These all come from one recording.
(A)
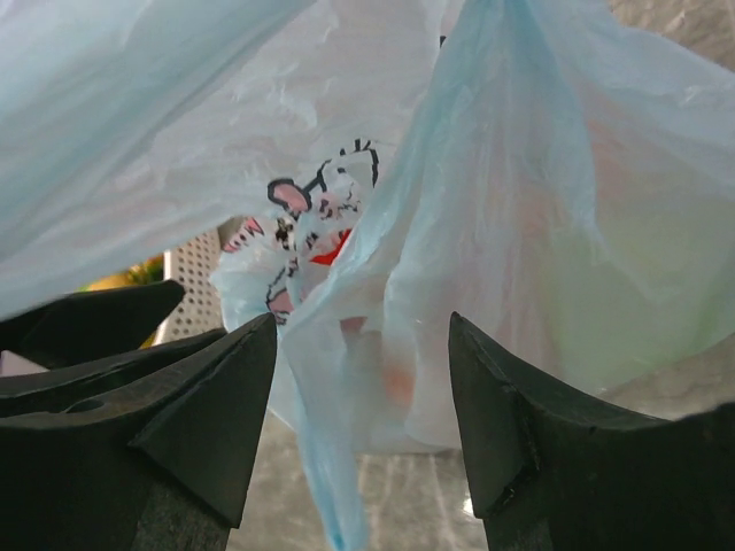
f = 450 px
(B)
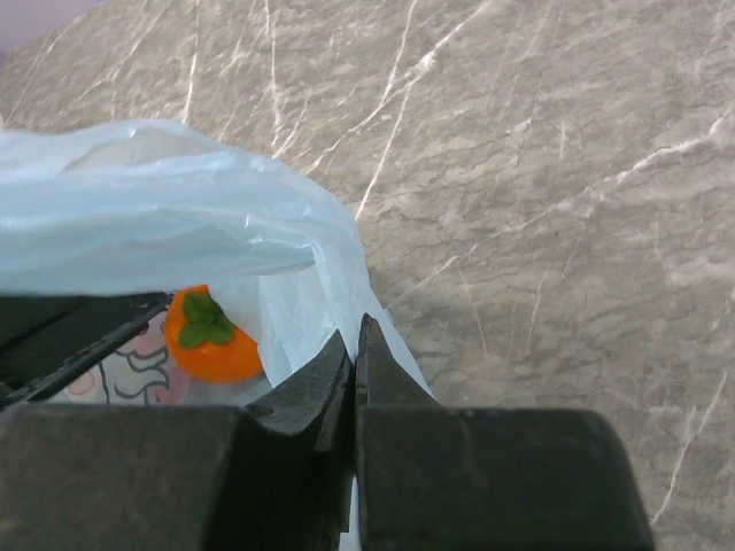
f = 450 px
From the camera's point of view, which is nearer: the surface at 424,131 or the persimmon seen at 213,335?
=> the persimmon seen at 213,335
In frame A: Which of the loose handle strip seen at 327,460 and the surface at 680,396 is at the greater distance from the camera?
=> the loose handle strip seen at 327,460
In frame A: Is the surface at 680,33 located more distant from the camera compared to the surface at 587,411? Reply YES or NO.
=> YES
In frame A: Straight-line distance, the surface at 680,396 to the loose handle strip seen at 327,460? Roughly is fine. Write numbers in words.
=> twenty centimetres
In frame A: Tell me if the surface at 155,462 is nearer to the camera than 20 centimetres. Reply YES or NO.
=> YES
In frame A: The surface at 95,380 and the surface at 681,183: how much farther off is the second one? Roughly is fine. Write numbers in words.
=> seven centimetres
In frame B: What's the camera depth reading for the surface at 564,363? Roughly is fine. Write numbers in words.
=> twenty-four centimetres
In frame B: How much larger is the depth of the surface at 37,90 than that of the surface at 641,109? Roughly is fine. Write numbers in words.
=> thirty-seven centimetres
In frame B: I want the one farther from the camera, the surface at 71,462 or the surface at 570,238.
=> the surface at 570,238
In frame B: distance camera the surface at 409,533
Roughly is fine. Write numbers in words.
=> three centimetres
